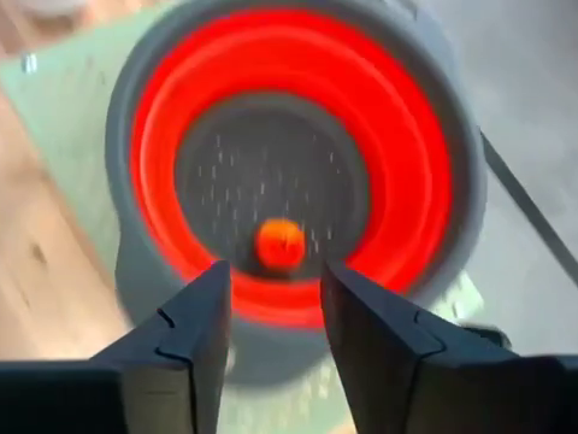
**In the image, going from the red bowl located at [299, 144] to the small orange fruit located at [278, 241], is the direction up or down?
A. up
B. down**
B

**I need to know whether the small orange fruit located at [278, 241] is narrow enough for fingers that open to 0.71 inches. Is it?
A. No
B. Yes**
A

